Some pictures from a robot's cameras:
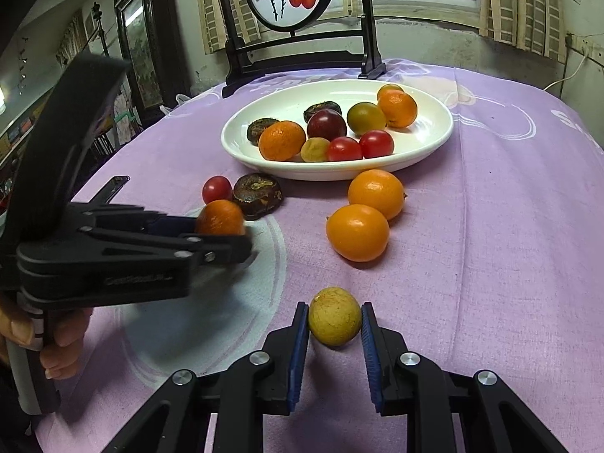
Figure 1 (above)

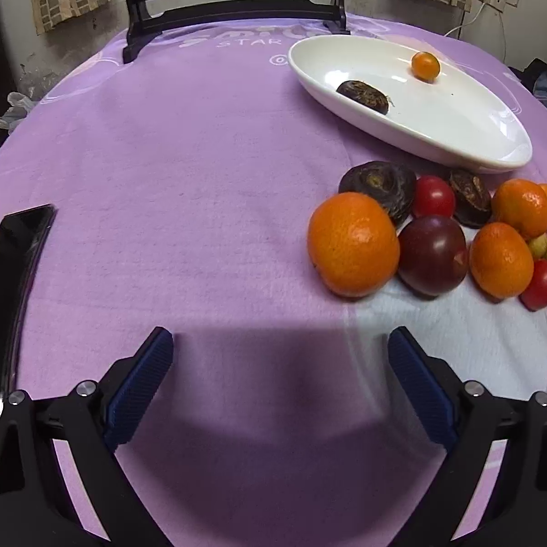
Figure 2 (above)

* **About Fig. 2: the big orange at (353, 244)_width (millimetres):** 37
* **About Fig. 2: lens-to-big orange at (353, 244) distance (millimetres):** 103
